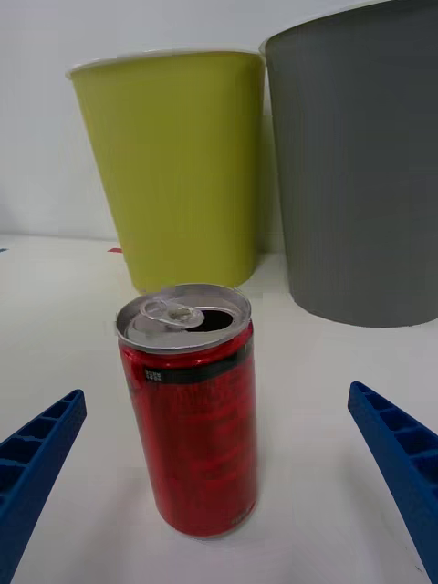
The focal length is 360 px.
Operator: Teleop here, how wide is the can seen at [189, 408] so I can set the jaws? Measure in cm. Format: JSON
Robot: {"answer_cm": 4.8}
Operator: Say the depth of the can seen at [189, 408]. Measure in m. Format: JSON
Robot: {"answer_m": 0.127}
